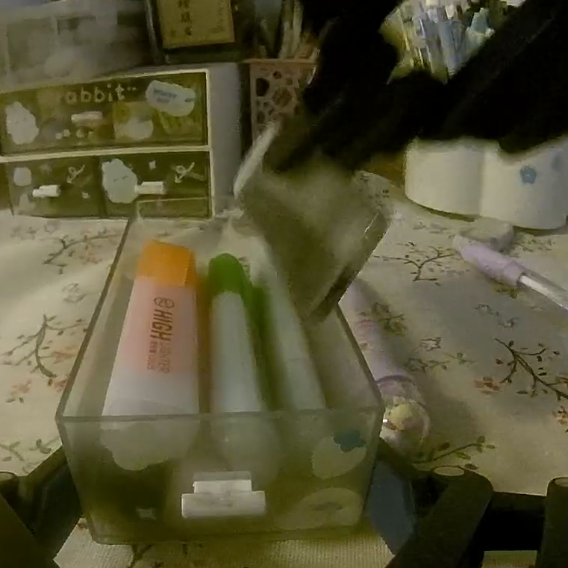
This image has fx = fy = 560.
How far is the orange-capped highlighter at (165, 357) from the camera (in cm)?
15.2
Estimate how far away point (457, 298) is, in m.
0.248
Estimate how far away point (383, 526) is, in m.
0.112
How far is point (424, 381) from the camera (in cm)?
19.4
